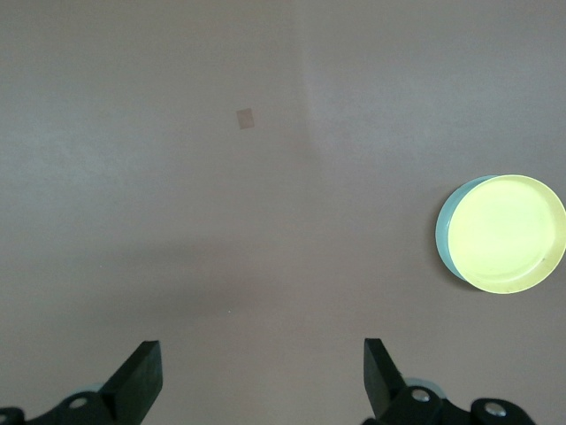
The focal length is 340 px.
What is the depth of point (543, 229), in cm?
54.0
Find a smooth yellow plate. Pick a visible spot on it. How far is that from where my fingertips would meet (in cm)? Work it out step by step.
Where the fingertips would meet: at (264, 346), depth ~ 16.4 cm
Smooth yellow plate: at (508, 225), depth ~ 54.4 cm
Ahead = object depth - fingertip depth = 54.4 - 16.4 = 38.0 cm
Right of the fingertips ~ 36.6 cm
Down from the fingertips ~ -4.8 cm
Total distance = sqrt(ahead**2 + right**2 + down**2) = sqrt(38.0**2 + 36.6**2 + (-4.8)**2) = 53.0 cm
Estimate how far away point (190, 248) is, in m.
0.565
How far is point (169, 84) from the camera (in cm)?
53.7
